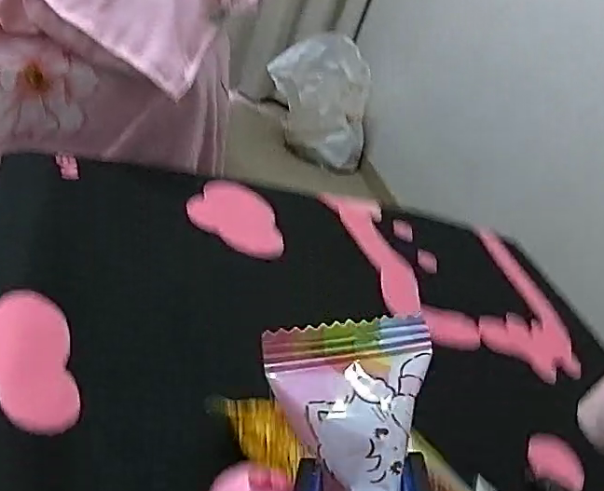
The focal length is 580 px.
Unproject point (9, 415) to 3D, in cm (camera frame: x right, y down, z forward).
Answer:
(-12.7, 6.7, 21.5)

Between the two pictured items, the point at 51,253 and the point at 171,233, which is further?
the point at 171,233

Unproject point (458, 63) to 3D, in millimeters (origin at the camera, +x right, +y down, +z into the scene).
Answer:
(418, -517, 1500)

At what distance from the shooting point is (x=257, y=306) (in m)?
0.349

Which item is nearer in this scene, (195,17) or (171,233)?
(171,233)

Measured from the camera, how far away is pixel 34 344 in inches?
9.99

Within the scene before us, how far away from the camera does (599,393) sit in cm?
36.7

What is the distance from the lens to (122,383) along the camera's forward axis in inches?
10.18

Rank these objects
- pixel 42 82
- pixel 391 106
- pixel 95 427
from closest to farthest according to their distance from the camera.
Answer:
pixel 95 427, pixel 42 82, pixel 391 106

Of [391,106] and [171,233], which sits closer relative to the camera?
[171,233]

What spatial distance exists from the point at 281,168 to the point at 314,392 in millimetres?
1745

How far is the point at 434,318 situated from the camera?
417 mm

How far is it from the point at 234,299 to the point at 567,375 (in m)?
0.276

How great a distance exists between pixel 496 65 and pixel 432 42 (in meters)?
0.375

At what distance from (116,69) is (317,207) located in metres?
0.206

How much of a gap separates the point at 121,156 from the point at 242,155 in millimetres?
1373

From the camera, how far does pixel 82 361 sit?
0.259 metres

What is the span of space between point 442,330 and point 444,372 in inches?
1.97

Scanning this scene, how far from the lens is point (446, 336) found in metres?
0.401

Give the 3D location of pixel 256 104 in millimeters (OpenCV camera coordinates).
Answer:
(-186, -569, 2262)

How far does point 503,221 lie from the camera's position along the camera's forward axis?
4.069ft

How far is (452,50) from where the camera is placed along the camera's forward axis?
1544 mm

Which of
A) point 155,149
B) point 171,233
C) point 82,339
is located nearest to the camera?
point 82,339
